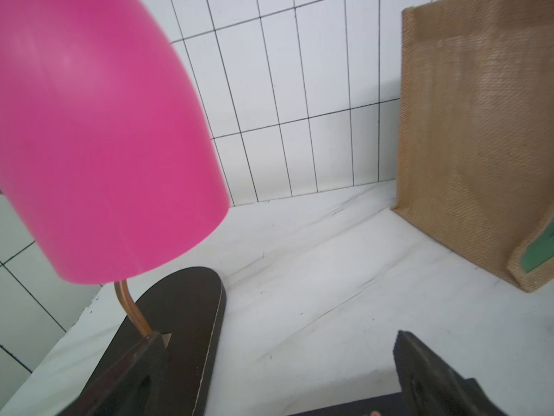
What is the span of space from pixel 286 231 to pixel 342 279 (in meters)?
0.12

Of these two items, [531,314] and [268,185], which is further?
[268,185]

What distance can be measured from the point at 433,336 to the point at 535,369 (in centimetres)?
6.4

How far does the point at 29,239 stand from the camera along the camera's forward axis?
331 millimetres

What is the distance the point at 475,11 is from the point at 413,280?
0.24 m

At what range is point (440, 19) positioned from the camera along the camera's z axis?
0.740ft

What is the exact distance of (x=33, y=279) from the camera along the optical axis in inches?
12.94

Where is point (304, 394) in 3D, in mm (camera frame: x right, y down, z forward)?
(22, 142, 193)

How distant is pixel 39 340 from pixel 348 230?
1.494 feet

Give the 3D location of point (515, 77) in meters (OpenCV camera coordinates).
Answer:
(0.188, -0.097, 0.190)

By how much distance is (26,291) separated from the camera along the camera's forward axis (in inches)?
12.63

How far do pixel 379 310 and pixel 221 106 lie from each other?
0.40 meters

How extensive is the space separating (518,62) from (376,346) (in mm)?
243

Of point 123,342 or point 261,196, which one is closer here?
point 123,342

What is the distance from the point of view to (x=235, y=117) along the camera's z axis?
1.492 ft

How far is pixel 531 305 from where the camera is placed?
8.45 inches

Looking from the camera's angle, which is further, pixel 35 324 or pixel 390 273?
pixel 35 324

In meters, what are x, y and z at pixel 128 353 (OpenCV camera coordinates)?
(-0.050, 0.046, 0.079)

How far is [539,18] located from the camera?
16.7 cm

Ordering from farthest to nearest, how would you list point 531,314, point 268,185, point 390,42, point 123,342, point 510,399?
point 268,185 → point 390,42 → point 123,342 → point 531,314 → point 510,399

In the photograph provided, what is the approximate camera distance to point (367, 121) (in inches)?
17.58

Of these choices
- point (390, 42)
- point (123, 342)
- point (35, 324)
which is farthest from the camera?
point (390, 42)

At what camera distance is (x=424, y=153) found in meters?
0.29
